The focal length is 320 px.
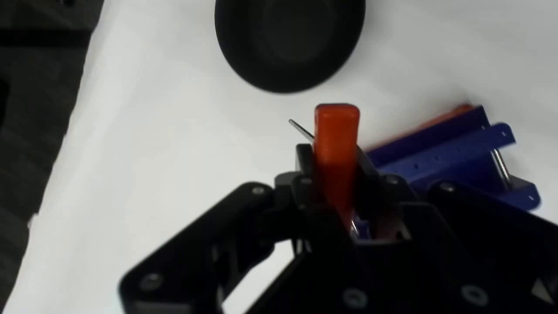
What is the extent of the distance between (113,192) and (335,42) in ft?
1.343

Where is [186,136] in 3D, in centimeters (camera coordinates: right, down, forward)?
(-14.1, -3.3, 47.9)

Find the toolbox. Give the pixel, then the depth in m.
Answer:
(453, 150), 0.342 m

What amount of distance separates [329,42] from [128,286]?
377 millimetres

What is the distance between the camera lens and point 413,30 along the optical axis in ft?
1.303

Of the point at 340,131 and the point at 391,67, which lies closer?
the point at 340,131

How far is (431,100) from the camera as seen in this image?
400 mm

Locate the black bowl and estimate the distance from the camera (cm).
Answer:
(287, 72), 40.7 cm

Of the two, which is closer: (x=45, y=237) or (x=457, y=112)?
(x=457, y=112)

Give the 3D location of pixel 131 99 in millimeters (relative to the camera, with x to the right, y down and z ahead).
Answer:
(-231, -92, 497)

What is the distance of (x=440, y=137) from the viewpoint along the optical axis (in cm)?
37.6

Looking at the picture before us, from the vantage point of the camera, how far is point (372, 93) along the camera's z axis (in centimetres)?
41.5

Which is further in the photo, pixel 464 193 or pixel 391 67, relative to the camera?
pixel 391 67

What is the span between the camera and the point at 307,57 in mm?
408

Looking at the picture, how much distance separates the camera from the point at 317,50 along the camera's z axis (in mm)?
404

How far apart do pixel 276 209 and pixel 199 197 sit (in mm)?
381

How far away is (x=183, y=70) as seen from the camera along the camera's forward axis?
18.53 inches

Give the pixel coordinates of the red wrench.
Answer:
[336, 139]

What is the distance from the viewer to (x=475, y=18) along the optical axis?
383mm

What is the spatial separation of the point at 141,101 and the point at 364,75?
33.3cm
